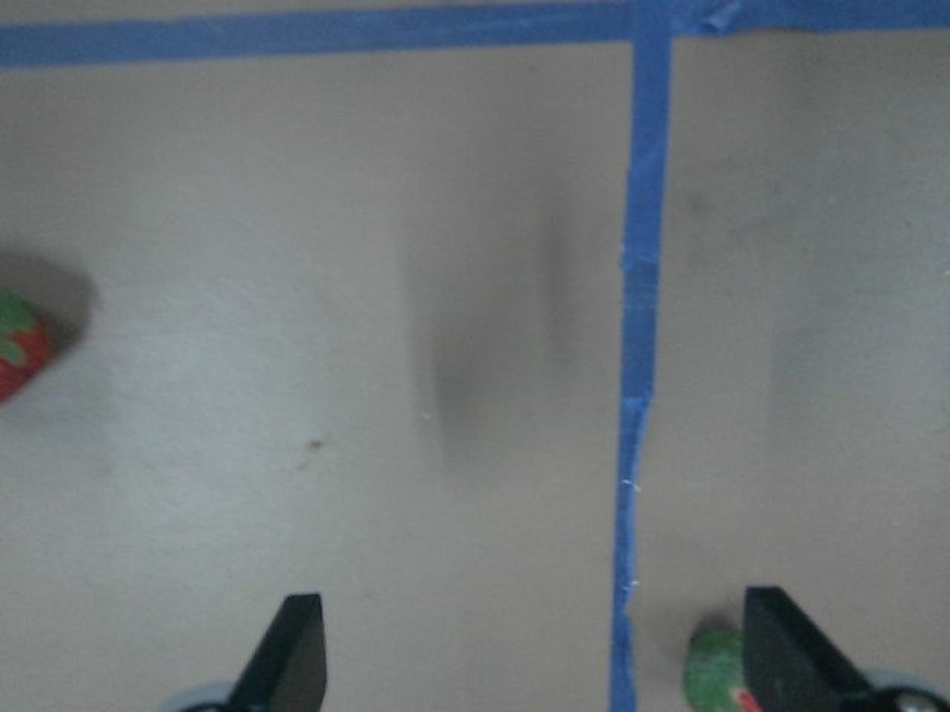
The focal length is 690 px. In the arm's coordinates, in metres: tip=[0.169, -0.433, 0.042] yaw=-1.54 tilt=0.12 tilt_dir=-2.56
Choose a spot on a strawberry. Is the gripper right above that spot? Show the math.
Strawberry: at (24, 337)
Spot straight below the gripper: (508, 518)
Gap right in the picture: about -0.117 m
Gap up in the picture: about 0.065 m
Picture right, in the arm's axes = (cos(yaw), sin(yaw)) = (cos(-1.54), sin(-1.54)) = (0.031, -1.000)
Picture up, in the arm's axes = (-sin(yaw), cos(yaw)) = (1.000, 0.031)
Move = gap right * picture right + gap up * picture up = -0.117 * (0.031, -1.000) + 0.065 * (1.000, 0.031) = (0.061, 0.119) m
Goal = tip + move = (0.169, -0.433) + (0.061, 0.119) = (0.230, -0.314) m
Distance to move = sqrt(0.061^2 + 0.119^2) = 0.134 m
Lined up (within 0.02 m)? 0.134 >= 0.02, so no
